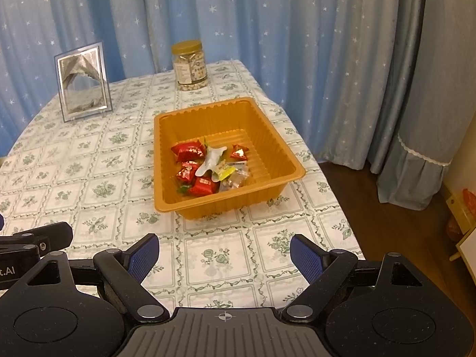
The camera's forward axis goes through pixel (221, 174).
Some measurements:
Give the position of the red candy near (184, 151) in the camera frame (x right, y down, z forward), in inches. -> (-2.9, -1.9, 18.5)
What translation vector, in inches, points from the camera to the red packet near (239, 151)? Axes: x right, y down, z forward. -> (1.1, -1.9, 18.7)
